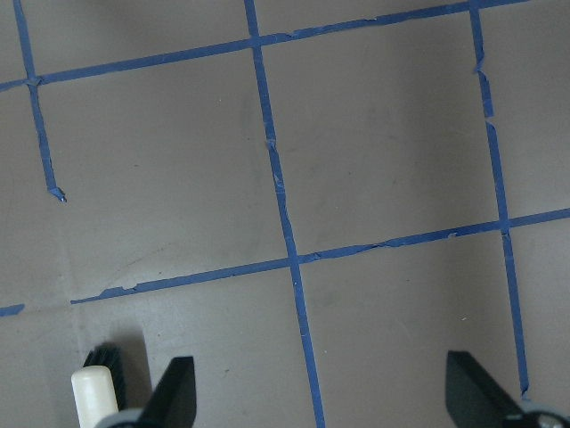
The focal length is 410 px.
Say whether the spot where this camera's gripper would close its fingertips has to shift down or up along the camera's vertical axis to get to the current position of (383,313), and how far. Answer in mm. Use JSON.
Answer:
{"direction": "down", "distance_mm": 53}

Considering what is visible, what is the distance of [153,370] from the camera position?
1.524ft

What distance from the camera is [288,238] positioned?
0.456 metres

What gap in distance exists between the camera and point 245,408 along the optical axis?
46.8 centimetres

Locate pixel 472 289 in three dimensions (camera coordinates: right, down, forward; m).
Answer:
(0.207, 0.084, 0.463)

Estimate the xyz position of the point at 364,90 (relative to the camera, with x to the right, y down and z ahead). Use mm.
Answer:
(84, -133, 447)

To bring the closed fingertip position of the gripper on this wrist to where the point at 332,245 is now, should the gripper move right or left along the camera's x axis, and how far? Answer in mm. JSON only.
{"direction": "right", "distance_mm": 39}

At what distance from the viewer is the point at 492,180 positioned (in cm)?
45.5

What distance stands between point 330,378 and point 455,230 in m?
0.216

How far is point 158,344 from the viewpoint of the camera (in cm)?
46.3

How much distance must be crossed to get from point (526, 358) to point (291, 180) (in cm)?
33.4

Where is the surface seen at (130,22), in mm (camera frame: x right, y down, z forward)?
(-166, -203, 439)

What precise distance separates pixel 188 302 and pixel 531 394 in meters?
0.404

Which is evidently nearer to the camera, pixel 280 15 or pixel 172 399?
pixel 172 399

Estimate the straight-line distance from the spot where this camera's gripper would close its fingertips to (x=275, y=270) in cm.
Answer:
29.9

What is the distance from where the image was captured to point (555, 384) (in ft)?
1.544

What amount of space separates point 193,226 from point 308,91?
0.633 ft

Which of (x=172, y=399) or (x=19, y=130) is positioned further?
(x=19, y=130)

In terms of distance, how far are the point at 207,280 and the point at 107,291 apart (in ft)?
0.364

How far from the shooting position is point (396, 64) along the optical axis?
0.446 m

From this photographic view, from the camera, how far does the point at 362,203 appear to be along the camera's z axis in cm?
45.5

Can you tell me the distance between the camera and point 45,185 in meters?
0.448

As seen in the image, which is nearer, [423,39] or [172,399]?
[172,399]

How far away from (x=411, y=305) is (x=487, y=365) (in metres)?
0.113

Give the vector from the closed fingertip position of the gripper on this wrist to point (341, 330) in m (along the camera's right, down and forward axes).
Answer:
(0.049, 0.072, 0.304)
